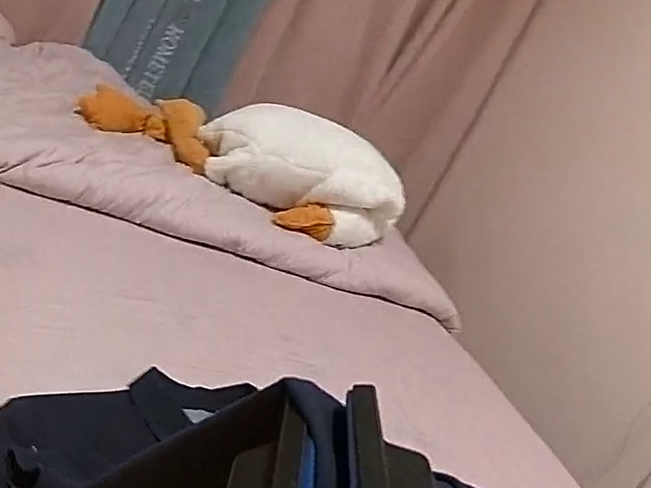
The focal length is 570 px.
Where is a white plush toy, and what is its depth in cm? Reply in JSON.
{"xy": [282, 156], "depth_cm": 118.3}
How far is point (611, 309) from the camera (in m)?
1.346
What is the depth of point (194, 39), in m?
1.554
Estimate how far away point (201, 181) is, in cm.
112.5
